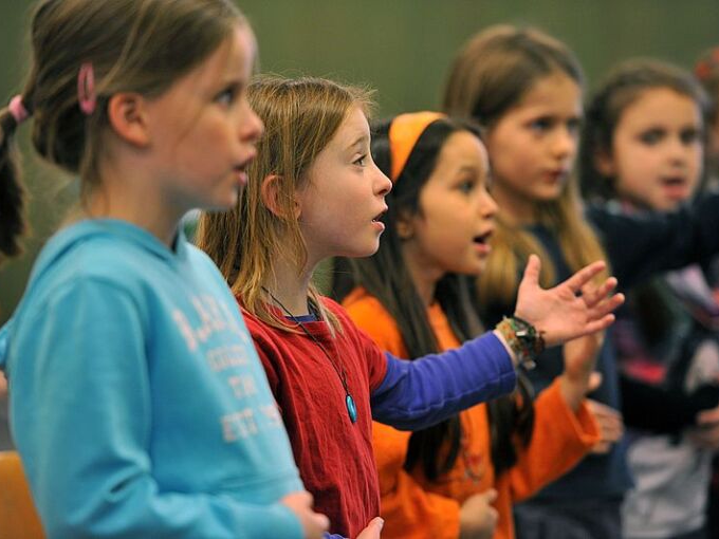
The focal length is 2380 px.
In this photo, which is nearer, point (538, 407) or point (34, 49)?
point (34, 49)

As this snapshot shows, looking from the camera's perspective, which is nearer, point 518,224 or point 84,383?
point 84,383

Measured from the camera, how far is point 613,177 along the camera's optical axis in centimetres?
715

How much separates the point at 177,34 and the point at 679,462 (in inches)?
158

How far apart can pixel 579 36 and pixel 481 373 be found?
9.95 m

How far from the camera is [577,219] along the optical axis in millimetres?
5757

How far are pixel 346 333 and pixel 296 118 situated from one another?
1.17 ft

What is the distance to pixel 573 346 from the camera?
16.0 ft

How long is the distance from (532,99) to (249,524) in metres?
3.28

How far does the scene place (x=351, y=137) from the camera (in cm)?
371

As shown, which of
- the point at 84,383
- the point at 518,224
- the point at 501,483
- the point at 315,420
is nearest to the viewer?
the point at 84,383

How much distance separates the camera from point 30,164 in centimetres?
353

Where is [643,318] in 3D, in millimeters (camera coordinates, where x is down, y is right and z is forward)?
(139, 802, 6728)

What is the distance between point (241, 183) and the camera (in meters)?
2.78

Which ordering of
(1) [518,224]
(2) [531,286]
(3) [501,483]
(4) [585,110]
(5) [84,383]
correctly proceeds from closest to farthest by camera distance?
(5) [84,383] < (2) [531,286] < (3) [501,483] < (1) [518,224] < (4) [585,110]

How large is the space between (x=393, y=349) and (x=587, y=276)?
2.30 feet

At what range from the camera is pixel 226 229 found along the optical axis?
3.73 m

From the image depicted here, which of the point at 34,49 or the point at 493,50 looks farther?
the point at 493,50

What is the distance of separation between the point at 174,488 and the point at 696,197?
451 cm

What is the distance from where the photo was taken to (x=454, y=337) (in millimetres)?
4798

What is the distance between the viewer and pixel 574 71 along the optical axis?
588 cm

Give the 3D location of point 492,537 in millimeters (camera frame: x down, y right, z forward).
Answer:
(513, 254, 4556)

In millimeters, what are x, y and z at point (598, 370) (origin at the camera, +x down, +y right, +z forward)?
(234, 556, 5531)
